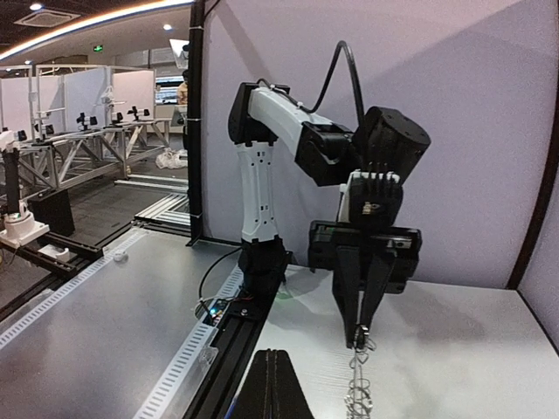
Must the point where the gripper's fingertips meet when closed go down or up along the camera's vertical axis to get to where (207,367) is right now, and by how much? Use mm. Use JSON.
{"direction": "down", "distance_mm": 220}

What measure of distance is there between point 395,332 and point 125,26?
18.243 feet

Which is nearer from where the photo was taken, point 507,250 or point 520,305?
point 520,305

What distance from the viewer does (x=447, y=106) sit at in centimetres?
61.8

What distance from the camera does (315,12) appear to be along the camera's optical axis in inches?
24.32

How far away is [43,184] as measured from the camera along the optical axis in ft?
9.59

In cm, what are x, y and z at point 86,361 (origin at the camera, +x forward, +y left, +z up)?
(42.1, 33.4, -27.5)

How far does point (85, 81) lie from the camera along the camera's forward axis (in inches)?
131.92

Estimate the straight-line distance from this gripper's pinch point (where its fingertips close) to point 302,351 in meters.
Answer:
0.47

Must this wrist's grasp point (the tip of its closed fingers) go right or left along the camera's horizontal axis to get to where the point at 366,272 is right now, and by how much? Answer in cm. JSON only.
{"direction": "right", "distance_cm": 7.8}

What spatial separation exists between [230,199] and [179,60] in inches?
17.77

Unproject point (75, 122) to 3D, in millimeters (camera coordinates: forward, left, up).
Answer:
(3431, 2737, 1212)

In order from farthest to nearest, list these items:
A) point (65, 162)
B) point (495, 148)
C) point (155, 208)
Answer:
point (65, 162)
point (155, 208)
point (495, 148)

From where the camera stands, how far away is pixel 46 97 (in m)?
2.87

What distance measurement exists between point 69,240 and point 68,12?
4.87 m

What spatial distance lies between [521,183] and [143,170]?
431.1 cm

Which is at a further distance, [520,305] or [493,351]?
[520,305]

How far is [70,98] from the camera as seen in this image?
3.28 meters

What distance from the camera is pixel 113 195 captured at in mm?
3451

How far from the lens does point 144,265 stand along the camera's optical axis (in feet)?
2.44

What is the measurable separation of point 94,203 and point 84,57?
3.47 meters

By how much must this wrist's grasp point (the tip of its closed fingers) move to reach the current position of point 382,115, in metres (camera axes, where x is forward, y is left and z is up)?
(0.172, -0.106, 0.142)

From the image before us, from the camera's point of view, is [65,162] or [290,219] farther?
[65,162]

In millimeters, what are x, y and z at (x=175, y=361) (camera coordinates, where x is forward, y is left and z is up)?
(463, 169, -269)

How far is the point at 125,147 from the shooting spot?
154.69 inches

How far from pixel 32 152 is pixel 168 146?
7.190 feet

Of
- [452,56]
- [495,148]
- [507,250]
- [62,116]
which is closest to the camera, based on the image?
[452,56]
